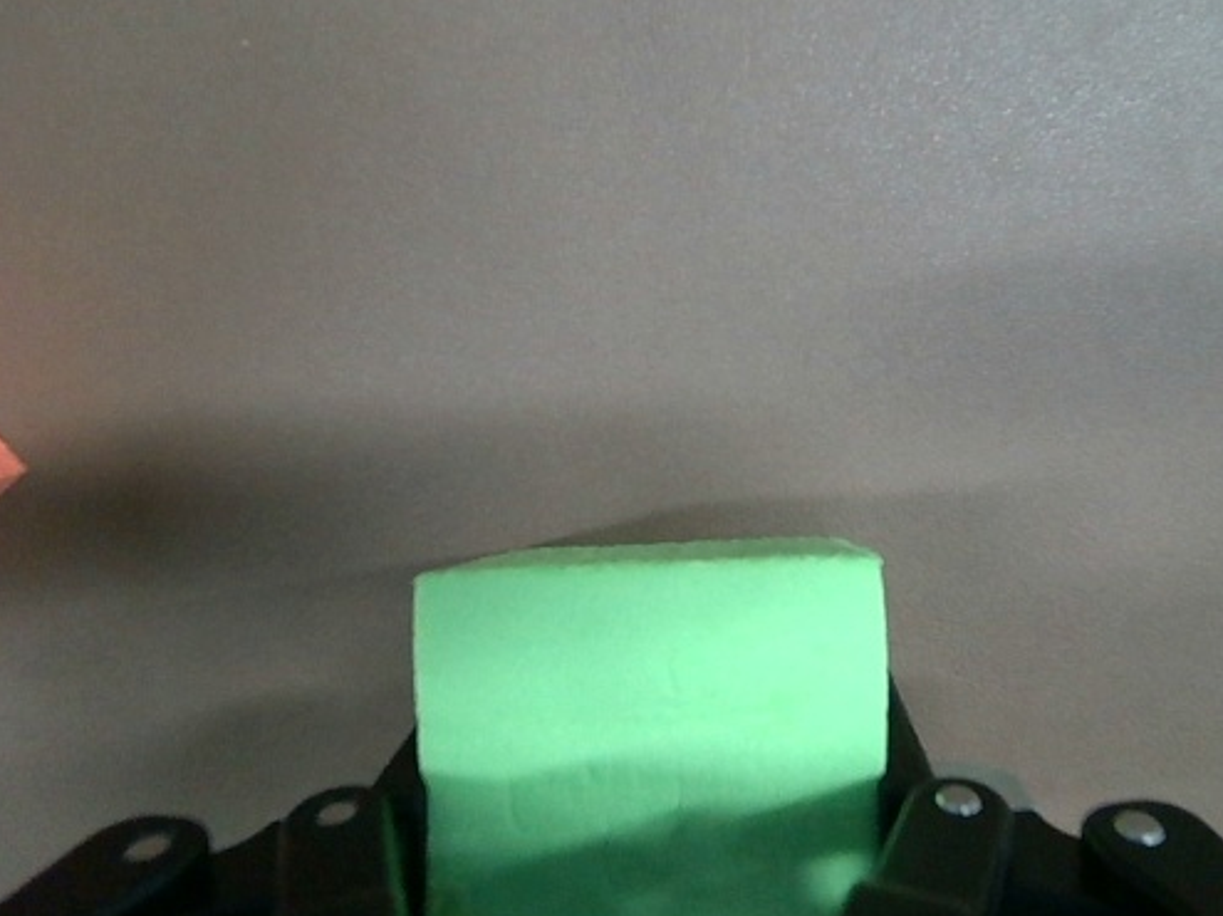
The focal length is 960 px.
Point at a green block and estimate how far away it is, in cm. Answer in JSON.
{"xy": [649, 721], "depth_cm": 11.4}
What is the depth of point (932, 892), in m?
0.091
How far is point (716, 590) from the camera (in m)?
0.117
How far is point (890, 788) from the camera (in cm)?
12.1
